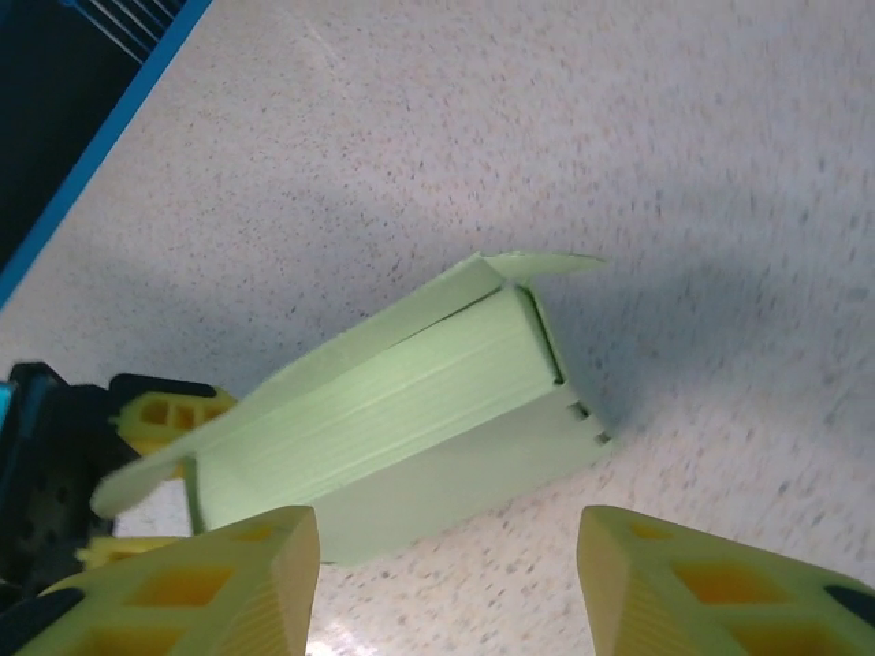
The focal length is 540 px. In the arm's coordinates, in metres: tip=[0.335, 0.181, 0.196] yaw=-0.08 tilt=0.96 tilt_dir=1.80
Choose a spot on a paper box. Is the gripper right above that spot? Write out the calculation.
Paper box: at (442, 409)
Where the gripper would land: (606, 562)
Gap right in the image ≈ -0.027 m
Gap up in the image ≈ 0.042 m
Image right, in the arm's axes = (cos(yaw), sin(yaw)) = (cos(-0.08), sin(-0.08)) = (0.997, -0.080)
Image up, in the arm's axes = (-sin(yaw), cos(yaw)) = (0.080, 0.997)
Move = gap right × image right + gap up × image up = -0.027 × (0.997, -0.080) + 0.042 × (0.080, 0.997) = (-0.024, 0.044) m
Goal = tip + move = (0.335, 0.181) + (-0.024, 0.044) = (0.311, 0.225) m
Length of the move = √((-0.024)² + 0.044²) = 0.050 m
Lined up (within 0.02 m)? 0.050 ≥ 0.02, so no
